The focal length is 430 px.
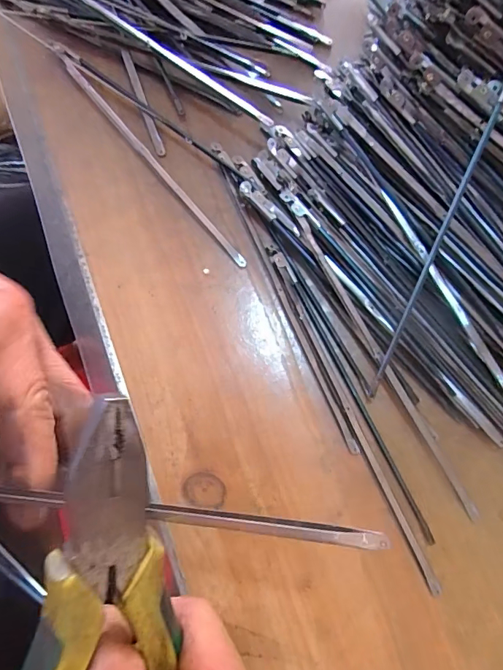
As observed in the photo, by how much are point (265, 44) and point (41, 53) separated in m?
0.14

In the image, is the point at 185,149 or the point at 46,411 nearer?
the point at 46,411

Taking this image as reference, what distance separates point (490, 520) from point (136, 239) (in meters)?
0.24

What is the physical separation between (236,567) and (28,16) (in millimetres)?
351

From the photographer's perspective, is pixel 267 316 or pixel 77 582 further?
pixel 267 316

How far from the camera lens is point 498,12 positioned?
0.590ft

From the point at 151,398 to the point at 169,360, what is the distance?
21 mm

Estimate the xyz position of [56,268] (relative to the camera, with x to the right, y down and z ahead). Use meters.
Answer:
(-0.106, -0.036, 0.238)

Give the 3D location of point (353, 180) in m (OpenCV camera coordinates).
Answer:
(0.058, -0.088, 0.243)

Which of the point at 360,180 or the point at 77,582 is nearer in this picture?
the point at 77,582

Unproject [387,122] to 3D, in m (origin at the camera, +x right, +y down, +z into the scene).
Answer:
(0.074, -0.115, 0.231)

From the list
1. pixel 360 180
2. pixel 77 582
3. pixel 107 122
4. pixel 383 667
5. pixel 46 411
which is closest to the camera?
pixel 77 582

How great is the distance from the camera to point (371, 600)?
0.20 m

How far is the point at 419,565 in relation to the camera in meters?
0.20

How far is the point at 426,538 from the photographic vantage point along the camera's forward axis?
202 millimetres

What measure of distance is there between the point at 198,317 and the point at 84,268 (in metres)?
0.07

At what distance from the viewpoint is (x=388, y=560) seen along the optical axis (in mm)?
198

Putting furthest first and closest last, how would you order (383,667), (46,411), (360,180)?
1. (360,180)
2. (383,667)
3. (46,411)

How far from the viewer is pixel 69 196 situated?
25.4 centimetres

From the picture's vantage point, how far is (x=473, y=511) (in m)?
0.21

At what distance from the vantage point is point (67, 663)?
0.383 feet

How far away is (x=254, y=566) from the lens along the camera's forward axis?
20.0 centimetres

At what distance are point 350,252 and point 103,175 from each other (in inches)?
5.98
